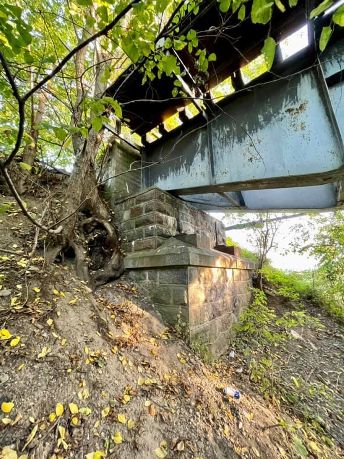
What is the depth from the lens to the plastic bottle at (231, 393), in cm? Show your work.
Edge pixels: (222, 390), (241, 395)
Actual span across the view ~ 18.2 cm
Span in the image = sqrt((241 - 222)**2 + (395 - 390)**2) = 20 px
Focal length ~ 190 px
Depth = focal length * actual span / span in the image = 190 * 18.2 / 20 = 172.9 cm
